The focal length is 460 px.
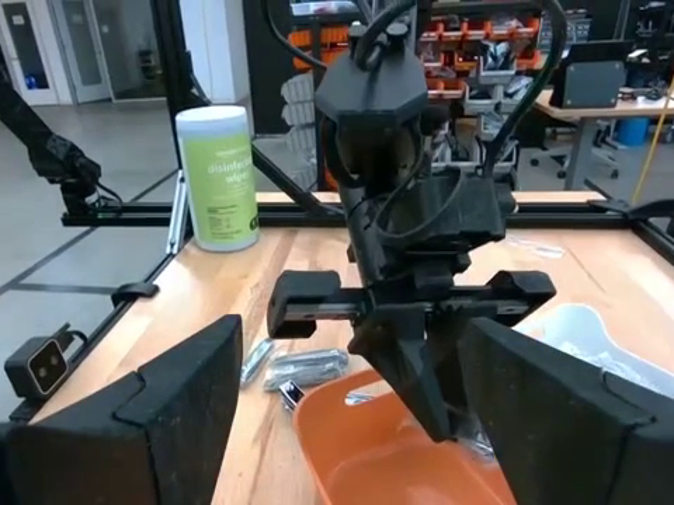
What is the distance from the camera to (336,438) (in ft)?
1.130

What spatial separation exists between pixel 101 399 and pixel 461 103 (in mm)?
2324

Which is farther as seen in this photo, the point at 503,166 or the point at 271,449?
the point at 503,166

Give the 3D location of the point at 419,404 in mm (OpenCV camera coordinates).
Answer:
(45, 84, 253)

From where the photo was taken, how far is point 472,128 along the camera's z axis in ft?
7.239

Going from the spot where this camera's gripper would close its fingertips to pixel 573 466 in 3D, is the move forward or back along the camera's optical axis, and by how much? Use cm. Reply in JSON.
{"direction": "back", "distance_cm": 4.0}

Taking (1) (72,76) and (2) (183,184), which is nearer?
(2) (183,184)

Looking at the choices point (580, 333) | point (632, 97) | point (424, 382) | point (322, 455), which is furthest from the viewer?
point (632, 97)

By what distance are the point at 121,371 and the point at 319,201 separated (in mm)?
439

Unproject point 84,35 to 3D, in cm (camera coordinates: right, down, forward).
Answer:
(-304.1, -261.8, 520.5)

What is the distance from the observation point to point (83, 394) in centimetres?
42.5

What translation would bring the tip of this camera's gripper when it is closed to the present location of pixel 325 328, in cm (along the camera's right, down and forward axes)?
(-1.8, 7.0, 41.4)

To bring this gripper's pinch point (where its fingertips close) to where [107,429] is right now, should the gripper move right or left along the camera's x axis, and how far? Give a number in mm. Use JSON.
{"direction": "left", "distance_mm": 31}

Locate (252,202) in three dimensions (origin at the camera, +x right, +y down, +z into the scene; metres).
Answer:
(-0.135, -0.079, 0.705)

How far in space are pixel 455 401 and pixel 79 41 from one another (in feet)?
21.131

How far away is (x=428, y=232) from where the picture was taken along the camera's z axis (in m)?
0.250

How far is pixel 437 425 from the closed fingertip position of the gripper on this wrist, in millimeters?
162

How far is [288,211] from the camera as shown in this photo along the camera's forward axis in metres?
0.803

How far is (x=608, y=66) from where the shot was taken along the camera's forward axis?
76.45 inches

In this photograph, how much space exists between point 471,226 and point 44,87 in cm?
657.6

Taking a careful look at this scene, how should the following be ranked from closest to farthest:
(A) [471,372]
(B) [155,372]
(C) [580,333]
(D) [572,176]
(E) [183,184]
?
(B) [155,372] < (A) [471,372] < (C) [580,333] < (E) [183,184] < (D) [572,176]

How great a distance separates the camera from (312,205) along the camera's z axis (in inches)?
30.69

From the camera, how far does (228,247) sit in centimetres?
70.0

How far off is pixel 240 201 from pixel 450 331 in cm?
47.8

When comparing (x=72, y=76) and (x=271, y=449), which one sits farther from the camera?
(x=72, y=76)

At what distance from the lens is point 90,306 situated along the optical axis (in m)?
2.017

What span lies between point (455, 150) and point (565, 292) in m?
1.809
